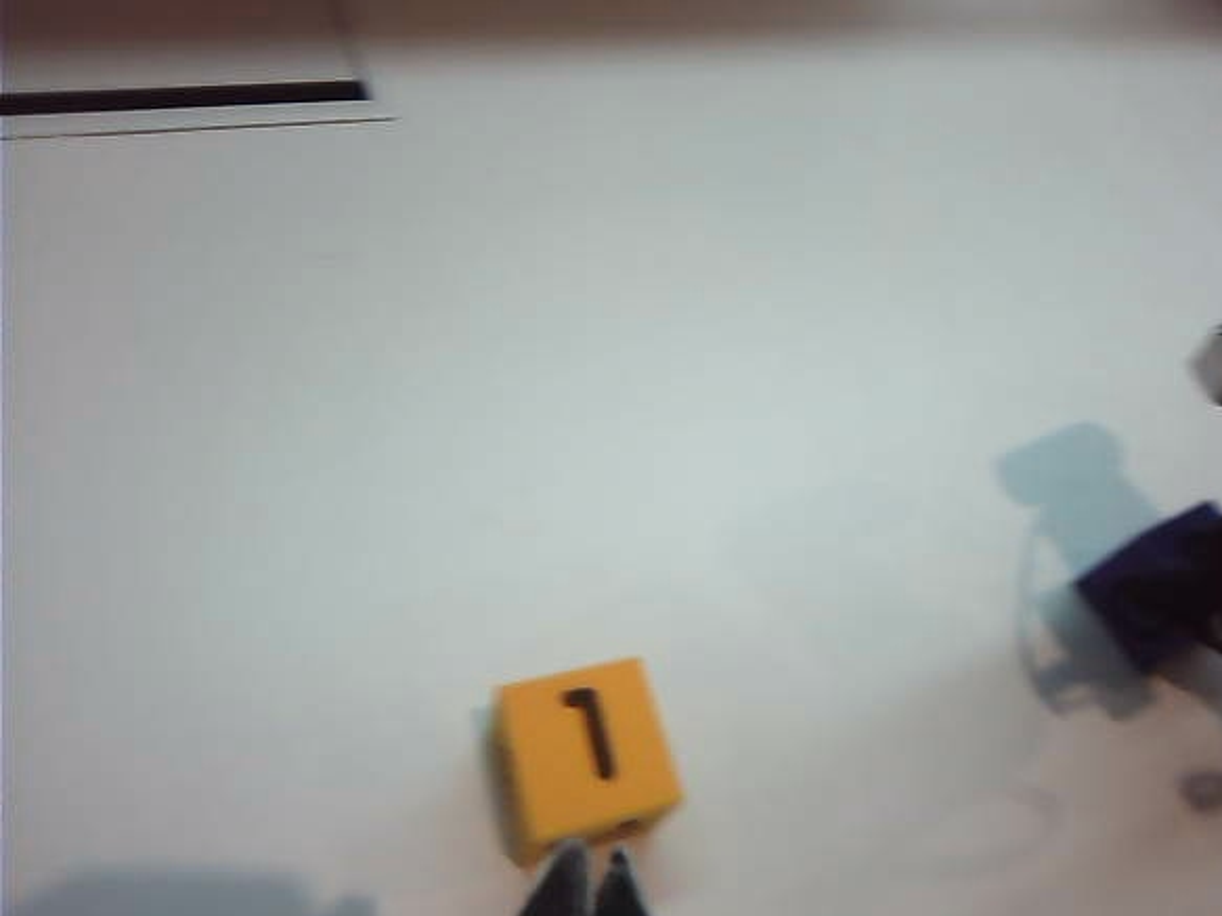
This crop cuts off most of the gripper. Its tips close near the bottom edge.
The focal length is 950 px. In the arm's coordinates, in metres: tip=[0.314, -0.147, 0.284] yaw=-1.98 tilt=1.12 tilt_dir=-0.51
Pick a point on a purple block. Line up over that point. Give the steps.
Purple block: pixel (1151, 590)
Spot straight below the gripper: below the picture
Offset right in the picture ≈ 0.263 m
Offset up in the picture ≈ 0.187 m
Picture right, in the arm's axes = (cos(yaw), sin(yaw)) = (cos(-1.98), sin(-1.98)) = (-0.398, -0.917)
Picture up, in the arm's axes = (-sin(yaw), cos(yaw)) = (0.917, -0.398)
Move = offset right * picture right + offset up * picture up = 0.263 * (-0.398, -0.917) + 0.187 * (0.917, -0.398) = (0.067, -0.316) m
Target = tip + move = (0.314, -0.147) + (0.067, -0.316) = (0.381, -0.463) m
Distance to move = sqrt(0.067^2 + (-0.316)^2) = 0.323 m
Already lined up (within 0.02 m)? 0.323 >= 0.02, so no
